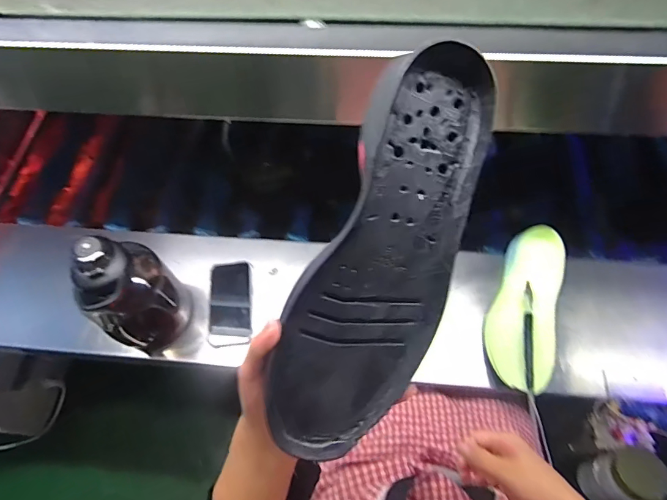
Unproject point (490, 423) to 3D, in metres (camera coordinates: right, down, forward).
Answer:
(0.246, 0.272, 0.665)

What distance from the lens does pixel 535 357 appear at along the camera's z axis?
65.6 cm

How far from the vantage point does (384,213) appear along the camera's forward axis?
0.320 metres

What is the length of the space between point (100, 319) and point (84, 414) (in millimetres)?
941

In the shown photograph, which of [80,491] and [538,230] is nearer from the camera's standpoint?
[538,230]

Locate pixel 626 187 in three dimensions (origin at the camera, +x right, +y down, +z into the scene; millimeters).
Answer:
(662, -142, 961)

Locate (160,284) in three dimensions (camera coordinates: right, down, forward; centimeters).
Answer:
(-26.2, 5.2, 64.2)

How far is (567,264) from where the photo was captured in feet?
2.381

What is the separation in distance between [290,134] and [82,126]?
67.1 centimetres

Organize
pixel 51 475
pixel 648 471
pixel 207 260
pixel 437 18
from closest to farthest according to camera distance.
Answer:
pixel 437 18 < pixel 648 471 < pixel 207 260 < pixel 51 475

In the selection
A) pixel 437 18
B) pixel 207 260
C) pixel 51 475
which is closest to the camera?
pixel 437 18

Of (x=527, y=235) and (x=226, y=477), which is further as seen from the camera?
(x=527, y=235)

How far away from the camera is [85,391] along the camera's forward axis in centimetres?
131.0

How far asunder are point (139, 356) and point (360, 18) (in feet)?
2.031

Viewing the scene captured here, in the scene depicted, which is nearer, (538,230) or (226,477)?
(226,477)

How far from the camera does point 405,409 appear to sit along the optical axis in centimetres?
68.3

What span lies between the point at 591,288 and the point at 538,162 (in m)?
0.284

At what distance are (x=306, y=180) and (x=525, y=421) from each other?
1.839 ft

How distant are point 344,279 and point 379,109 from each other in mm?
126

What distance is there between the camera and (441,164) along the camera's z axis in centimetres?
32.4

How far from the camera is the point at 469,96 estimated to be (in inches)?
12.73

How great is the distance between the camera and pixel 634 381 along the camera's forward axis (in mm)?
676

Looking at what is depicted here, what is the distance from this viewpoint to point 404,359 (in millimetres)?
328
